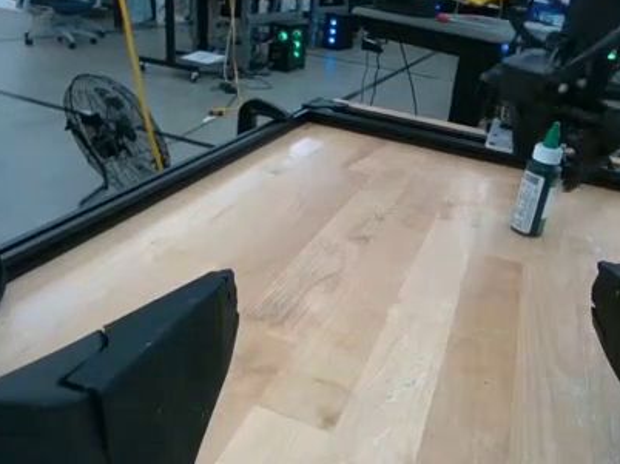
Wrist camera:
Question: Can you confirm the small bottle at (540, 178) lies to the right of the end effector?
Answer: Yes.

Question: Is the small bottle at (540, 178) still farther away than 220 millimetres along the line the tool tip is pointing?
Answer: Yes.

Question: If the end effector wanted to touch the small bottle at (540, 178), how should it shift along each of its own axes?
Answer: Right: 168 millimetres, down: 106 millimetres and forward: 390 millimetres.

